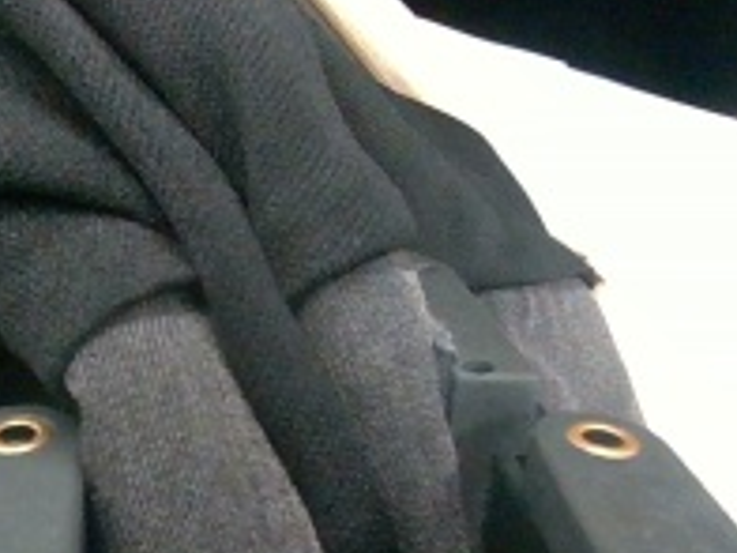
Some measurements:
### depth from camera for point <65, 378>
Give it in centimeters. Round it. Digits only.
8

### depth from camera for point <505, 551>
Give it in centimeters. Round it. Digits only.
8

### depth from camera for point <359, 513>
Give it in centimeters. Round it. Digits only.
8

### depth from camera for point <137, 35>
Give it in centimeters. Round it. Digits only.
9

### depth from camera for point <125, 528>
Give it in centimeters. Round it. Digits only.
7

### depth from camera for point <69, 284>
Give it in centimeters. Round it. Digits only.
8

